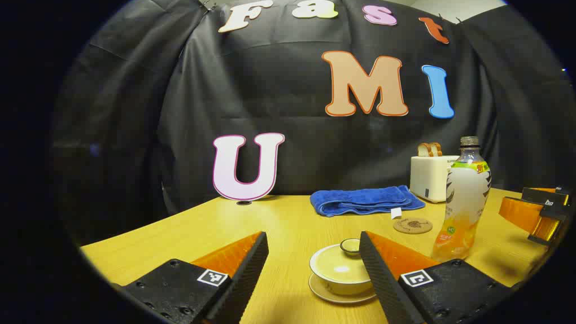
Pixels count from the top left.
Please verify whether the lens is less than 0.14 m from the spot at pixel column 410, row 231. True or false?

false

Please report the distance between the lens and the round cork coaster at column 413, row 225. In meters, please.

0.295 m

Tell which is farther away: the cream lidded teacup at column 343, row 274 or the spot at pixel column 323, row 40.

the spot at pixel column 323, row 40

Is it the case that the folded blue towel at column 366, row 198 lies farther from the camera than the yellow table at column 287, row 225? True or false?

true

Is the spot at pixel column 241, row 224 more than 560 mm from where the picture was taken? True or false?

false

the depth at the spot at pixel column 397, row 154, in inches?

24.7 in

